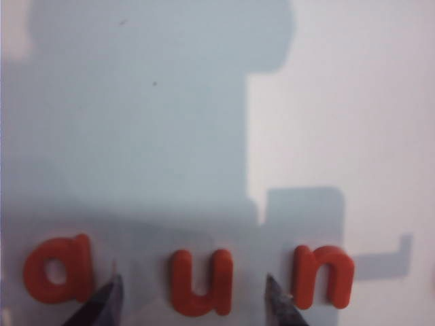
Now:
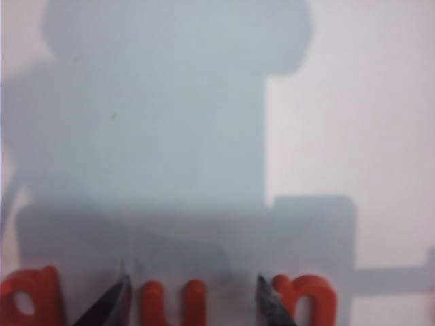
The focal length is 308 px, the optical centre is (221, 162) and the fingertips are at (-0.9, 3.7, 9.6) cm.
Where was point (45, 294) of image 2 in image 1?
[77, 262]
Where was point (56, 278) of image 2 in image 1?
[88, 246]
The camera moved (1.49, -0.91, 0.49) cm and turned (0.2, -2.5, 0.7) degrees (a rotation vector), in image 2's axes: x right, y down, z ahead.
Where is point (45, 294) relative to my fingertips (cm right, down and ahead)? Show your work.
Same point in image 1: (77, 262)
Lens distortion: small
With the camera's turn undone = (77, 262) rotated by (-0.2, 2.5, -0.7) degrees = (94, 263)
Shift in x = 94 − 45 = 49 px
Pixels from centre = 94 − 221 = -127 px
Depth = (focal length × move right − pixels from centre × move ahead) / shift = (308 × 1.49 − (-127) × 0.49) / 49 = (458.92 − (-62.23)) / 49 = 521.15 / 49 = 10.6 cm
Right of the camera = (x − centre x) × depth / focal length = (45 − 221) × 10.6 / 308 = -6.1 cm
Down from the camera = (y − centre y) × depth / focal length = (294 − 162) × 10.6 / 308 = 4.5 cm
Offset = (right, down, depth) − fingertips = (-6.1, 4.5, 10.6) − (-0.9, 3.7, 9.6) = (-5.2, 0.8, 1.0) cm
Between the fingers? no
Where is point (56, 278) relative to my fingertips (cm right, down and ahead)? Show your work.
Same point in image 1: (88, 246)
Lens distortion: small
With the camera's turn undone = (88, 246) rotated by (-0.2, 2.5, -0.7) degrees = (105, 247)
Shift in x = 105 − 56 = 49 px
Pixels from centre = 105 − 221 = -116 px
Depth = (focal length × move right − pixels from centre × move ahead) / shift = (308 × 1.49 − (-116) × 0.49) / 49 = (458.92 − (-56.84)) / 49 = 515.76 / 49 = 10.5 cm
Right of the camera = (x − centre x) × depth / focal length = (56 − 221) × 10.5 / 308 = -5.6 cm
Down from the camera = (y − centre y) × depth / focal length = (278 − 162) × 10.5 / 308 = 4.0 cm
Offset = (right, down, depth) − fingertips = (-5.6, 4.0, 10.5) − (-0.9, 3.7, 9.6) = (-4.7, 0.3, 0.9) cm
Between the fingers? maybe
